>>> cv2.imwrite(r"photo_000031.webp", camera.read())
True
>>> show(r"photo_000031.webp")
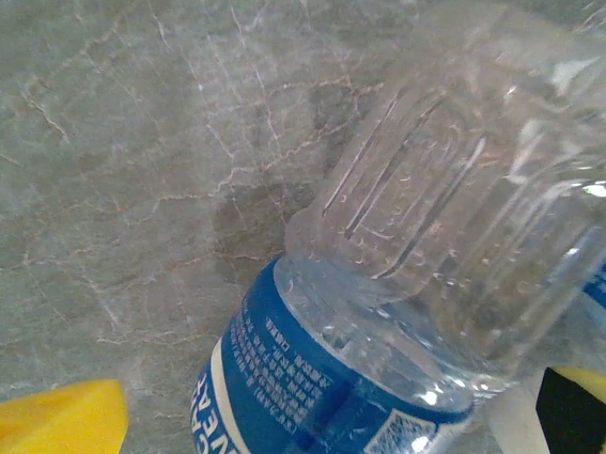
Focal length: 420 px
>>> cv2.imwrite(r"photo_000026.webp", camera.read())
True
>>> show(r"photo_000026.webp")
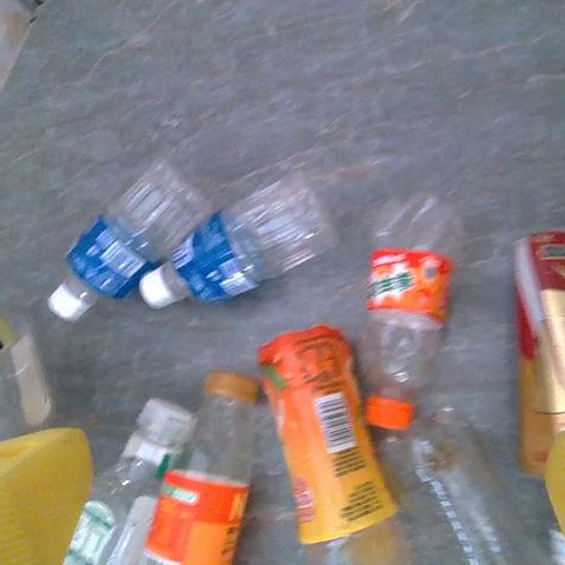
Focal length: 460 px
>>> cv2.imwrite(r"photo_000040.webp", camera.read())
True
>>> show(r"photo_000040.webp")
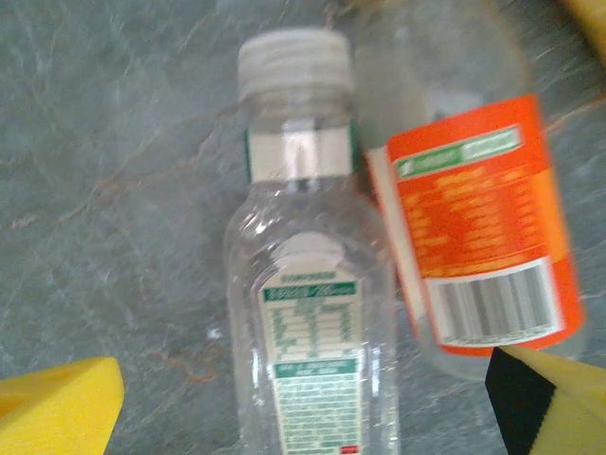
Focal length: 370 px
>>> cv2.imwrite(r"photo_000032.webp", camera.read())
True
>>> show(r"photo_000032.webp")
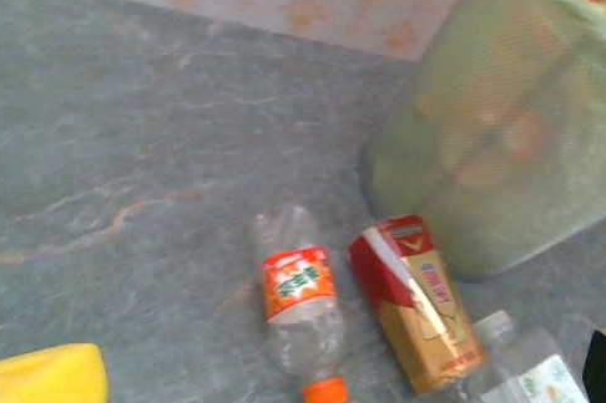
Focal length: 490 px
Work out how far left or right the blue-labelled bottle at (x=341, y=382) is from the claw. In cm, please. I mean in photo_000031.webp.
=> right 0.2 cm
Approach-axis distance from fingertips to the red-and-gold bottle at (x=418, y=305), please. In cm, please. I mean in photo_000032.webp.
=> 23.8 cm
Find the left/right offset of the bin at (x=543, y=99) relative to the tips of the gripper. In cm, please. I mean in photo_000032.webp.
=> right 13.6 cm
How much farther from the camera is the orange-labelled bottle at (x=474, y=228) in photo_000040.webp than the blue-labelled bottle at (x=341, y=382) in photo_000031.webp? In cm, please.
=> 2.9 cm
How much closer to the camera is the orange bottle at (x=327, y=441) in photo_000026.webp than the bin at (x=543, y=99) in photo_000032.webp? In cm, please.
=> 5.9 cm
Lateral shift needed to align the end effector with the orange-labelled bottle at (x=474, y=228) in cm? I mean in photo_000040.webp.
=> right 5.1 cm
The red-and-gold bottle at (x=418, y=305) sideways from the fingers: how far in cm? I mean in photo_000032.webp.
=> right 6.0 cm
